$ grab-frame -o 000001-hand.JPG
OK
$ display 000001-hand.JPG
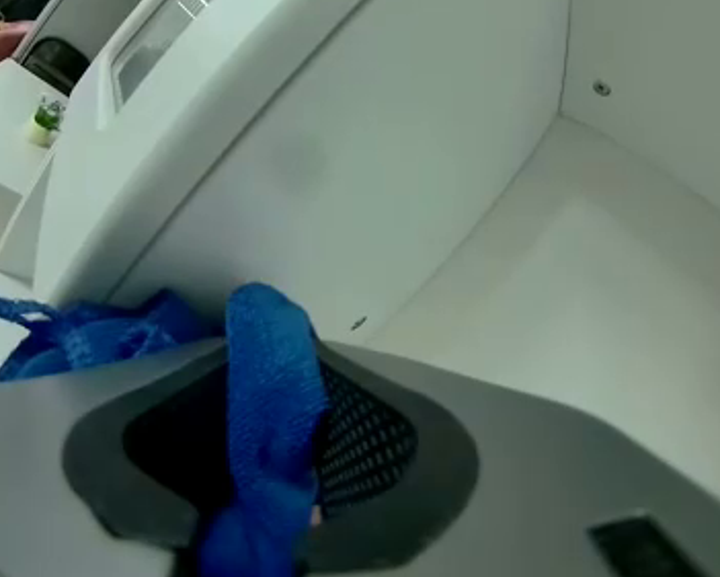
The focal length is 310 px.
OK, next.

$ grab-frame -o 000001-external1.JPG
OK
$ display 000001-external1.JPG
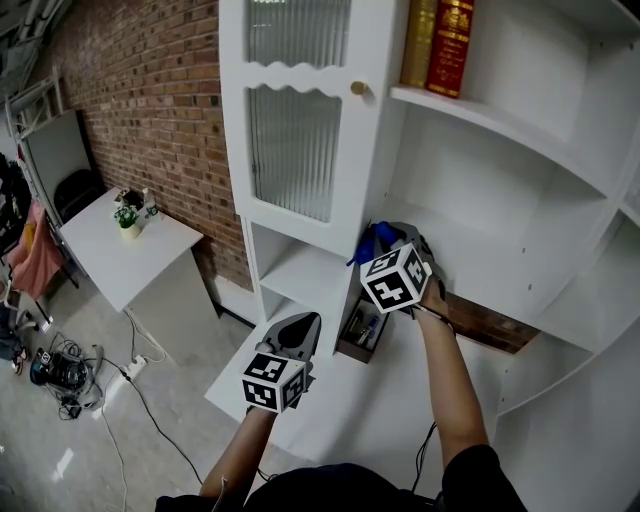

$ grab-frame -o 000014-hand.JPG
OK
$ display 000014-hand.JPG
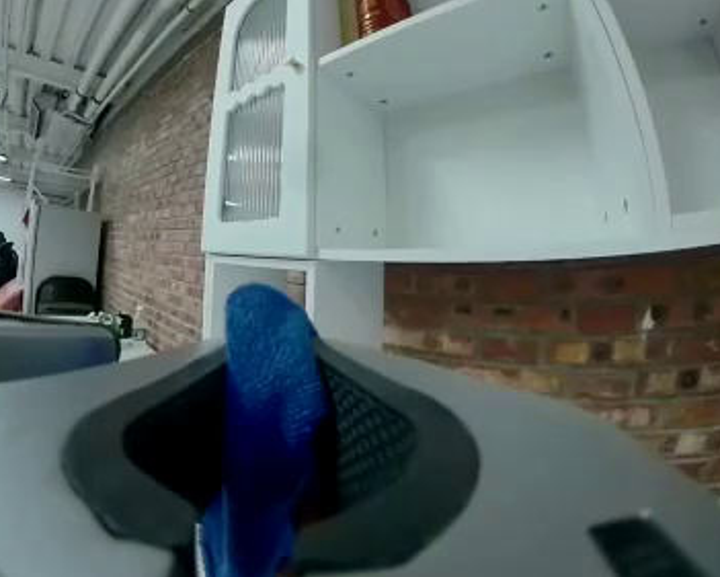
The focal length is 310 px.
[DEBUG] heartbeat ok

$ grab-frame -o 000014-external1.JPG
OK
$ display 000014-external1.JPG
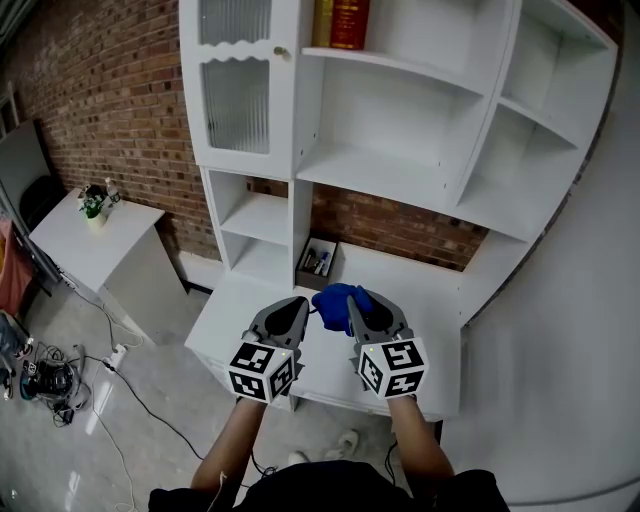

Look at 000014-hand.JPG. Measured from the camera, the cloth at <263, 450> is 9.1 centimeters away.
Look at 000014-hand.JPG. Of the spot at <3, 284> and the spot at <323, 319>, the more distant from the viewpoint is the spot at <3, 284>.
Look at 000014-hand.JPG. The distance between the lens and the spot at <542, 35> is 35.2 centimeters.
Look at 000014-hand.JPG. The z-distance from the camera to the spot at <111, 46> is 112.2 centimeters.
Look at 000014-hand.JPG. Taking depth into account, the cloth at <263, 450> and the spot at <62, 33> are 305.8 centimeters apart.
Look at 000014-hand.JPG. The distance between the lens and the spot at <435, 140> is 58.0 centimeters.
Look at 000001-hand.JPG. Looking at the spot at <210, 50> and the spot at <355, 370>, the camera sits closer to the spot at <210, 50>.
